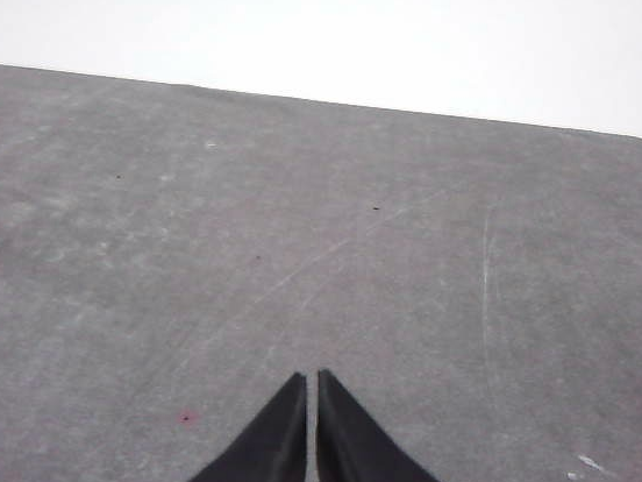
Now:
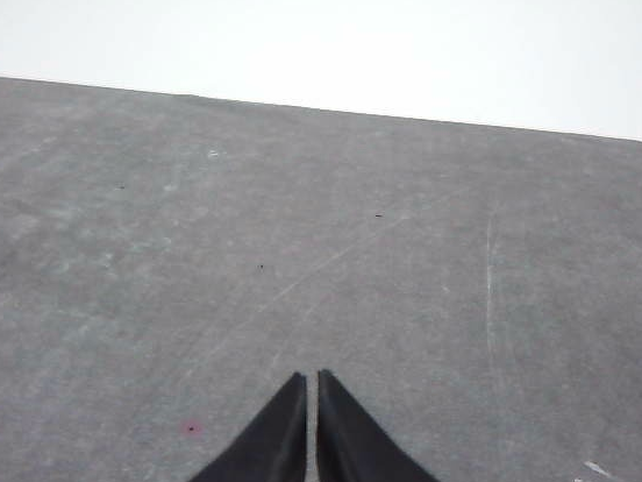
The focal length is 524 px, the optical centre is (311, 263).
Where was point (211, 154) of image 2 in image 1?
[208, 144]
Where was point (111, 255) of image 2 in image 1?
[106, 244]
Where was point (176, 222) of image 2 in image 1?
[172, 212]
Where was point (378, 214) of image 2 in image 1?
[376, 207]
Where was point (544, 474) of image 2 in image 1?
[538, 467]
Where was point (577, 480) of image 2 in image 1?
[570, 473]
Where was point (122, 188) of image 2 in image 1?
[118, 177]
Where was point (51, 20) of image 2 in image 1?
[48, 7]
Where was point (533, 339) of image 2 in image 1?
[528, 333]
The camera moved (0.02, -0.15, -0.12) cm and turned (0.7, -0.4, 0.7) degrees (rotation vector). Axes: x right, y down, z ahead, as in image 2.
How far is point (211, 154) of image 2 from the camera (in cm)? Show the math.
Match in image 1: (208, 144)
Lens distortion: small
Without the rotation = (208, 144) rotated by (-0.7, 0.4, -0.7) degrees = (211, 152)
Parallax in y = 152 - 154 = -2 px, too small to triangulate
Depth by eye ≈ 54.2 cm
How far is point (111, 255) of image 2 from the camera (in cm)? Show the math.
Match in image 1: (106, 244)
Lens distortion: small
Without the rotation = (106, 244) rotated by (-0.7, 0.4, -0.7) degrees = (110, 253)
Parallax in y = 253 - 255 = -2 px, too small to triangulate
Depth by eye ≈ 37.2 cm
